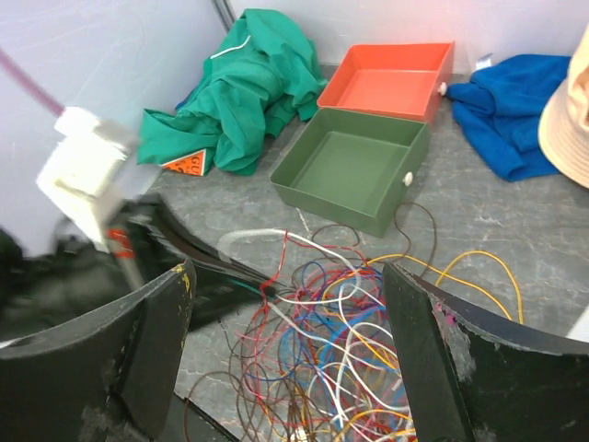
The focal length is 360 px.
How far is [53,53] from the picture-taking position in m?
0.63

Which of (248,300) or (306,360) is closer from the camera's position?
(248,300)

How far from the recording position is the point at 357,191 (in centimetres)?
58.9

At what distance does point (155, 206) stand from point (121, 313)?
16.8 cm

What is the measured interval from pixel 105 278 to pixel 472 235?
45.0cm

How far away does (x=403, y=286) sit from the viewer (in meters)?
0.12

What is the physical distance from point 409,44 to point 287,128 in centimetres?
27.6

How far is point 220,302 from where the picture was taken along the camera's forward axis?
0.896 ft

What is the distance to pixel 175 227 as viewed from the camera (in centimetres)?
25.6

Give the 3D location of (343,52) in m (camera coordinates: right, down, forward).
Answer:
(0.114, -0.378, 0.802)

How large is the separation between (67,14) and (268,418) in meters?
0.73

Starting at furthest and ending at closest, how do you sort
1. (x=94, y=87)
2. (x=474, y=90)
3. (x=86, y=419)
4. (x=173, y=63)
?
(x=173, y=63) > (x=94, y=87) > (x=474, y=90) > (x=86, y=419)

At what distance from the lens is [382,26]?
27.66 inches

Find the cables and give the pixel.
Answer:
(369,341)

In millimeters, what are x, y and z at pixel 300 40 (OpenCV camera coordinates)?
(15, -347, 684)

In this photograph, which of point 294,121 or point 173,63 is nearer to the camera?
point 294,121

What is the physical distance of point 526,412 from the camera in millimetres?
60

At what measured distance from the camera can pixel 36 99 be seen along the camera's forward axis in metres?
0.63
